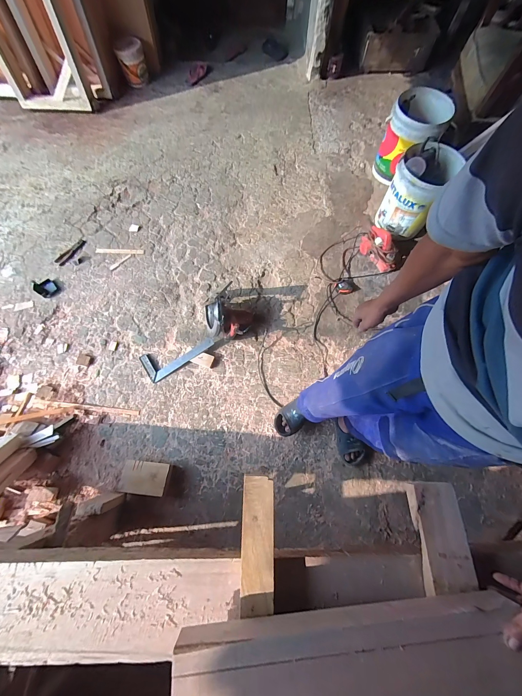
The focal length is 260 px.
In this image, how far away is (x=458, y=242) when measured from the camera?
1.007 ft

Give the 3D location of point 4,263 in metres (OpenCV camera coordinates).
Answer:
(-1.414, -0.465, 1.458)

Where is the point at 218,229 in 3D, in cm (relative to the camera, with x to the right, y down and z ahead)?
(-25.3, -70.3, 157.2)

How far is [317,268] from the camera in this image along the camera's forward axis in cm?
148.1

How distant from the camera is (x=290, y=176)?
5.582 feet

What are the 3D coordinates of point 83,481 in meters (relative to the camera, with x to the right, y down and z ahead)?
(-0.759, 0.570, 1.132)

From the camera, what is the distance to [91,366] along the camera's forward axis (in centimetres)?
130.8

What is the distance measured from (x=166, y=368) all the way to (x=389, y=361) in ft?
3.488

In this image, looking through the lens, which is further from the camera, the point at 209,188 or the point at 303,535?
the point at 209,188

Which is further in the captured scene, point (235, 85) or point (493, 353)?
point (235, 85)

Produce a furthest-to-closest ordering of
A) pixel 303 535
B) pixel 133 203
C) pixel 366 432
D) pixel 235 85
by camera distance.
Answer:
pixel 235 85 → pixel 133 203 → pixel 303 535 → pixel 366 432

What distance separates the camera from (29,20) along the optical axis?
5.133 feet

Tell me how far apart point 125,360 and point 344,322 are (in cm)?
112.8

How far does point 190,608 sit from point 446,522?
19.21 inches

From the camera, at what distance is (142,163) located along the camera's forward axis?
171.5cm

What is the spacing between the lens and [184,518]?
1.081m

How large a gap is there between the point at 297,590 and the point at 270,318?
3.623ft

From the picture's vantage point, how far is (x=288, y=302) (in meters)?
1.426

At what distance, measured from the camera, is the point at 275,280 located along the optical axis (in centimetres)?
147.7

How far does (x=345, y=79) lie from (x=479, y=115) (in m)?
1.114

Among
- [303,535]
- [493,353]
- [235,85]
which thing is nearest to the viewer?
[493,353]

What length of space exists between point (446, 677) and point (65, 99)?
116.75 inches
